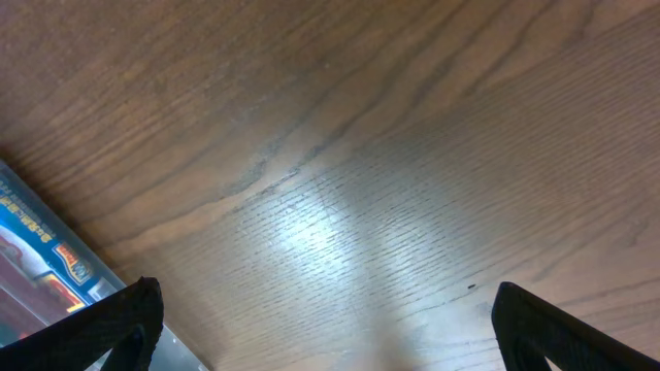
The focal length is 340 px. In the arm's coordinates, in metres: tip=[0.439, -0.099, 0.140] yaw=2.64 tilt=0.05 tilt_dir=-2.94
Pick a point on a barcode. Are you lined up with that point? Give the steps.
Barcode: pixel (97, 290)
Spot straight below the gripper: (320, 150)
Error right in the picture: about -0.171 m
Error up in the picture: about -0.105 m
Picture right, in the arm's axes = (cos(yaw), sin(yaw)) = (cos(2.64), sin(2.64)) = (-0.877, 0.481)
Picture up, in the arm's axes = (-sin(yaw), cos(yaw)) = (-0.481, -0.877)
Move = error right * picture right + error up * picture up = -0.171 * (-0.877, 0.481) + (-0.105) * (-0.481, -0.877) = (0.200, 0.010) m
New position = tip + move = (0.439, -0.099) + (0.200, 0.010) = (0.639, -0.089) m
Distance to move = sqrt(0.200^2 + 0.010^2) = 0.200 m
Lined up (within 0.02 m)? 0.200 >= 0.02, so no
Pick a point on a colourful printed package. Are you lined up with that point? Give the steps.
Colourful printed package: pixel (56, 277)
Spot straight below the gripper: (320, 150)
Error right in the picture: about -0.194 m
Error up in the picture: about -0.089 m
Picture right, in the arm's axes = (cos(yaw), sin(yaw)) = (cos(2.64), sin(2.64)) = (-0.877, 0.481)
Picture up, in the arm's axes = (-sin(yaw), cos(yaw)) = (-0.481, -0.877)
Move = error right * picture right + error up * picture up = -0.194 * (-0.877, 0.481) + (-0.089) * (-0.481, -0.877) = (0.213, -0.015) m
New position = tip + move = (0.439, -0.099) + (0.213, -0.015) = (0.652, -0.114) m
Distance to move = sqrt(0.213^2 + (-0.015)^2) = 0.214 m
Lined up (within 0.02 m)? 0.214 >= 0.02, so no
